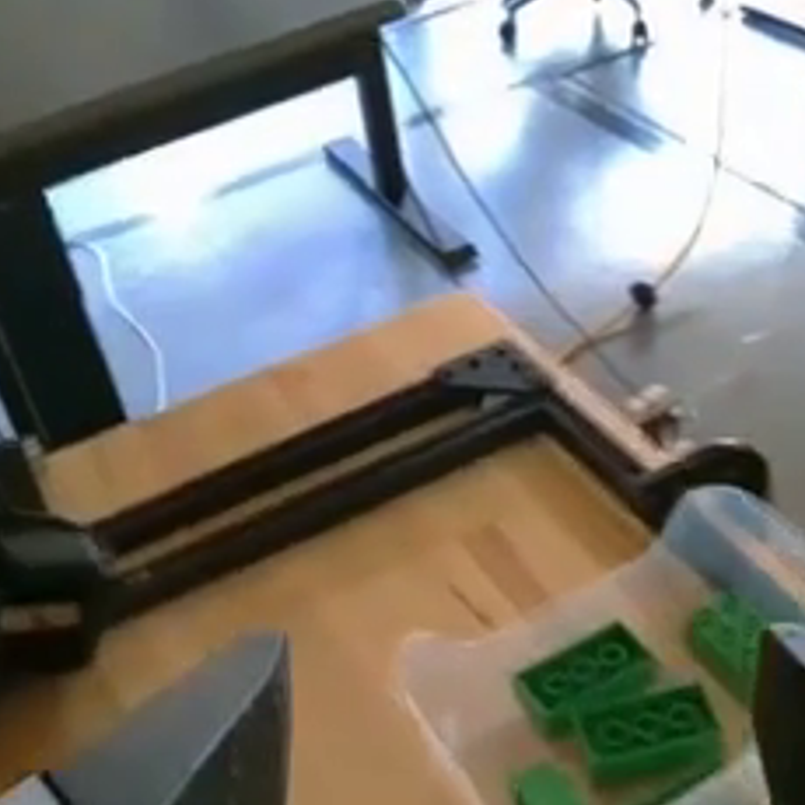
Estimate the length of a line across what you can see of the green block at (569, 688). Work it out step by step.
Real span ≈ 6.9 cm
Endpoints: (526, 711), (647, 648)
Apparent span = √((647 - 526)² + (711 - 648)²) = 136 px
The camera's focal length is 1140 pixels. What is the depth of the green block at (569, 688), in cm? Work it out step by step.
Distance = focal length · real span / apparent span = 1140 · 6.9 / 136 = 57.8 cm
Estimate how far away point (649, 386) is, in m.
2.16
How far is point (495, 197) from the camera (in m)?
2.84
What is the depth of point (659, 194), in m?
2.71
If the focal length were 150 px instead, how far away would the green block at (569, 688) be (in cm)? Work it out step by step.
Distance = focal length · real span / apparent span = 150 · 6.9 / 136 = 7.6 cm
